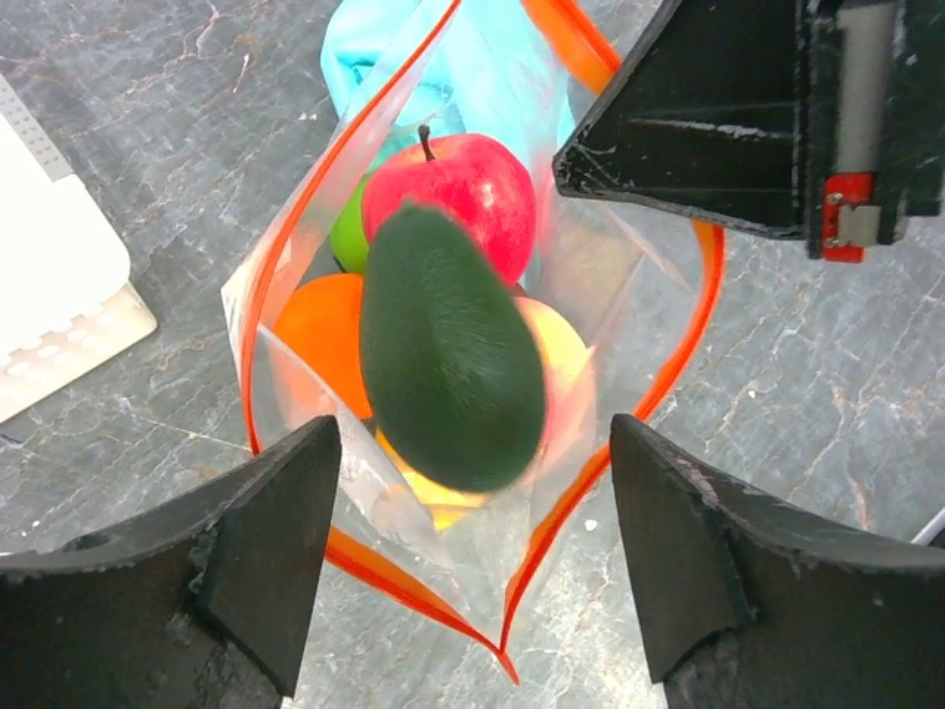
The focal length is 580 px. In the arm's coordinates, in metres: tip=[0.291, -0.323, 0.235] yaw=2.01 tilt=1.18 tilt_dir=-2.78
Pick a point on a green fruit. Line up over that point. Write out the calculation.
Green fruit: at (346, 237)
Going straight down, the gripper lands at: (410, 488)
Error right in the image ≈ -0.044 m
Error up in the image ≈ 0.129 m
Image right, in the arm's axes = (cos(yaw), sin(yaw)) = (cos(2.01), sin(2.01)) = (-0.425, 0.905)
Image up, in the arm's axes = (-sin(yaw), cos(yaw)) = (-0.905, -0.425)
Move = error right × image right + error up × image up = -0.044 × (-0.425, 0.905) + 0.129 × (-0.905, -0.425) = (-0.098, -0.095) m
Target = tip + move = (0.291, -0.323) + (-0.098, -0.095) = (0.193, -0.418) m
Length of the move = √((-0.098)² + (-0.095)²) = 0.136 m
Lined up already (within 0.02 m)? 0.136 ≥ 0.02, so no
